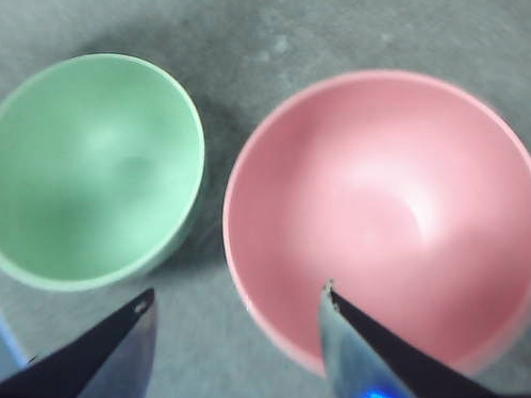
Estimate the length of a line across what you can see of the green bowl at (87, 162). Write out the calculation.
Physical span ≈ 14.4 cm
Edge pixels: (85, 55), (85, 288)
Apparent span = 288 - 55 = 233 px
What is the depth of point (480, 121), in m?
0.25
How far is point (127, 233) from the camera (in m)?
0.33
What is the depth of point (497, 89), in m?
0.32
